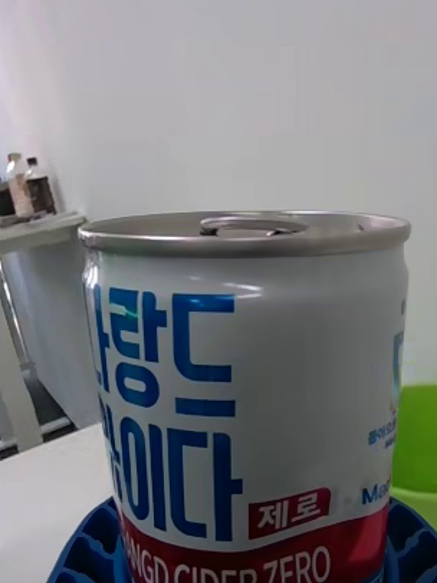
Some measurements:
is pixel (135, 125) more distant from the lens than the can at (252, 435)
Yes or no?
Yes.
